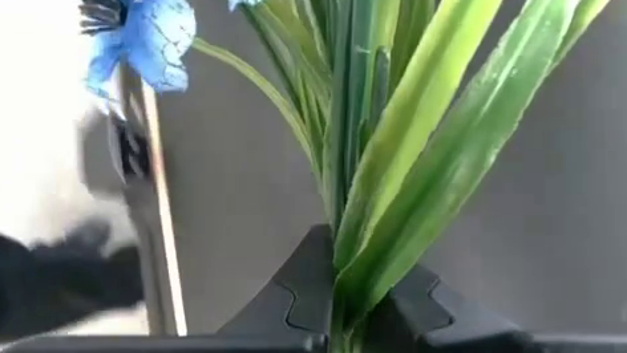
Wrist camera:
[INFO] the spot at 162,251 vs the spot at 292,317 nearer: the spot at 292,317
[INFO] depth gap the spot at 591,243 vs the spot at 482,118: 19.6cm
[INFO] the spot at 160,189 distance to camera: 30.3cm
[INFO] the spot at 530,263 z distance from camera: 26.9cm
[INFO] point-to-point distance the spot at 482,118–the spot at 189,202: 25.9cm
